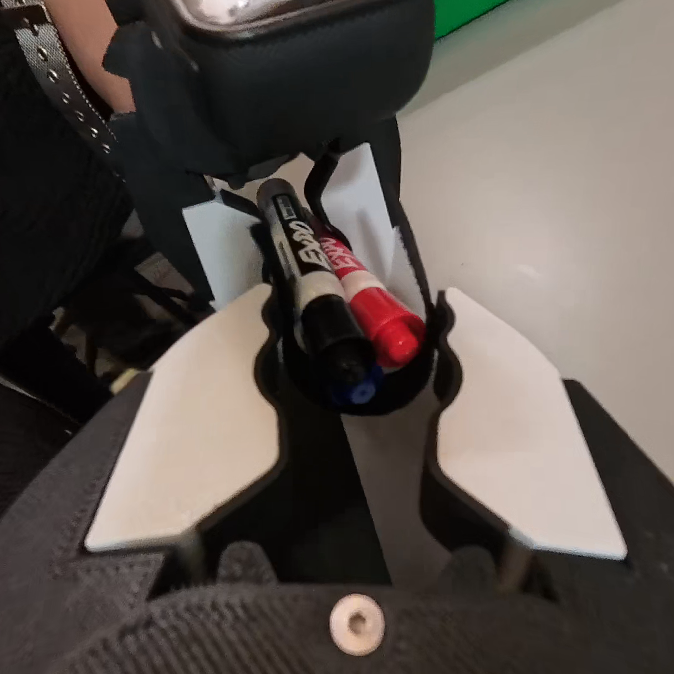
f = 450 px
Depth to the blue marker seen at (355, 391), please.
12.3 centimeters

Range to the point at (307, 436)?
21.6 centimeters

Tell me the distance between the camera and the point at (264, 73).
6.5 centimeters

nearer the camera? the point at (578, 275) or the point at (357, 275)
The point at (357, 275)

